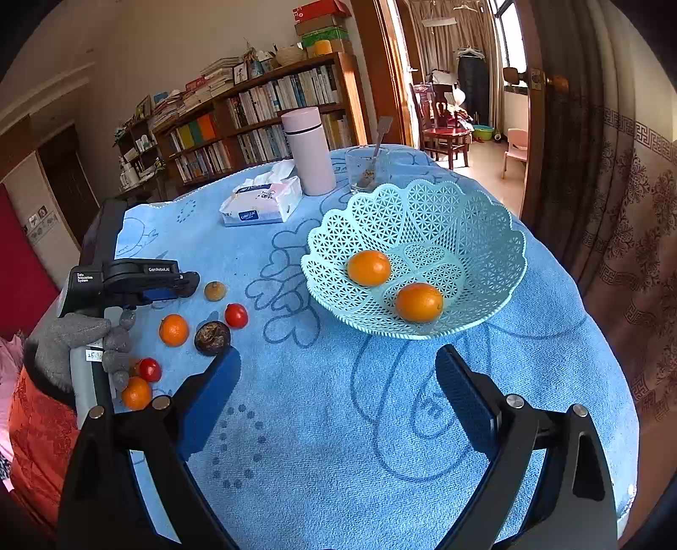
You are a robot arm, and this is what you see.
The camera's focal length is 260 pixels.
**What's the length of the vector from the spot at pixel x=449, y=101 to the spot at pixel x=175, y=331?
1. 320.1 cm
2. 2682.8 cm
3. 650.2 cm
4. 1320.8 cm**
1. 320.1 cm

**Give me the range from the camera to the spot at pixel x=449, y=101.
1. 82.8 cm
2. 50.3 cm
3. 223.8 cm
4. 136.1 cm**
3. 223.8 cm

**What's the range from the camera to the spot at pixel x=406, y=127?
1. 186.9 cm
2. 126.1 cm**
2. 126.1 cm

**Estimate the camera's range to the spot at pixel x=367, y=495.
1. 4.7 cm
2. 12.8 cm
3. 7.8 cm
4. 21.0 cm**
2. 12.8 cm

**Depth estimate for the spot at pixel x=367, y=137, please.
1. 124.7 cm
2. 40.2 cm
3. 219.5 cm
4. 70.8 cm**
1. 124.7 cm

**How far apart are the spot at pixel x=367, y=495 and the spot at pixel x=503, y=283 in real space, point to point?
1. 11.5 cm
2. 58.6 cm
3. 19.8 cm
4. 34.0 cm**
3. 19.8 cm

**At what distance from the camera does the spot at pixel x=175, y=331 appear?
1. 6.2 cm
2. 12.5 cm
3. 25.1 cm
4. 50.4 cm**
3. 25.1 cm

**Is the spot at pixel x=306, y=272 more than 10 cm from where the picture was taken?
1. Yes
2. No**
1. Yes

